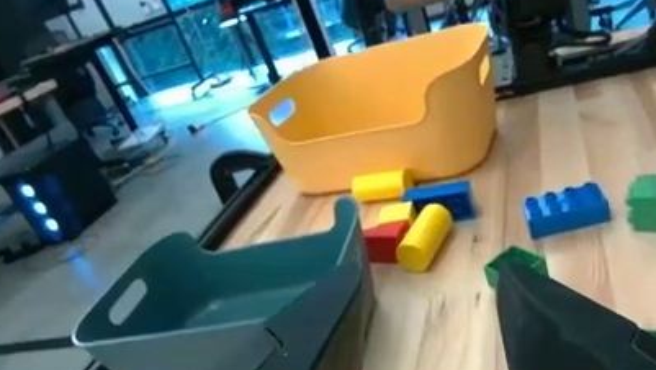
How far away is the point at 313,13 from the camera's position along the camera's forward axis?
426.9 centimetres

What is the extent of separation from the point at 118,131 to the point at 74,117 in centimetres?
68.9

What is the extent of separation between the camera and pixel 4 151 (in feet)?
12.81

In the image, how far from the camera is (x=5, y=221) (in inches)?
152.32

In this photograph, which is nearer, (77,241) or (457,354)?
(457,354)

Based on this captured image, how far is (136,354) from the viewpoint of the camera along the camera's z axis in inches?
14.28

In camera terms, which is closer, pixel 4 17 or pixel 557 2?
pixel 557 2

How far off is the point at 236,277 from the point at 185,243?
5.5 cm

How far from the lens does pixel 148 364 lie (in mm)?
367

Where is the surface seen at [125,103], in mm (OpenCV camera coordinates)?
(-1871, -753, 5181)

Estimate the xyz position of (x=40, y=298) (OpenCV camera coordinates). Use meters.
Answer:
(-1.525, 0.611, 2.985)

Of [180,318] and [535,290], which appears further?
[180,318]

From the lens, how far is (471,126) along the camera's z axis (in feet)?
1.79

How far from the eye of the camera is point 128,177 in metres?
4.45

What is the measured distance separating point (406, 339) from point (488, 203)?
7.09 inches

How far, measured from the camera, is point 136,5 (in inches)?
202.52

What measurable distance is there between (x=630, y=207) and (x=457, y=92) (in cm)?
20.2

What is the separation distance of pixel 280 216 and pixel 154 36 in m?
5.11

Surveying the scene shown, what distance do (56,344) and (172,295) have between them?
2.34m

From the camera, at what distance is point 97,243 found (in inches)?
134.79

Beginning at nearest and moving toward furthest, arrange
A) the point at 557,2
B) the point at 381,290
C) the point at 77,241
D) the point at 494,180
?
the point at 381,290 → the point at 494,180 → the point at 557,2 → the point at 77,241

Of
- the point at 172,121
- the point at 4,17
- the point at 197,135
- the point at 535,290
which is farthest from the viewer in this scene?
the point at 172,121

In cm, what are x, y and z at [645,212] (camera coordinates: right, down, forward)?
(23.9, 2.0, 37.3)
